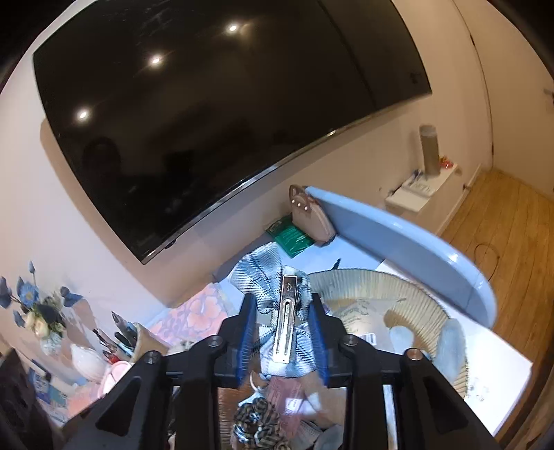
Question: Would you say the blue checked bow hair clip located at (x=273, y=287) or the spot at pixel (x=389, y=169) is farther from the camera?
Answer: the spot at pixel (x=389, y=169)

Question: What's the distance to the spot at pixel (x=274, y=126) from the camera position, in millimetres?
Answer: 318 mm

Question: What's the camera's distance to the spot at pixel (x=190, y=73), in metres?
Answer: 0.221 m

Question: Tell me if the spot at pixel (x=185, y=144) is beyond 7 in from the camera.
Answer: yes

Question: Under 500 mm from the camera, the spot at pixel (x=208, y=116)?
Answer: yes

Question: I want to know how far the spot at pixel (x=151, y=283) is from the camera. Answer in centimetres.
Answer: 43.1 cm

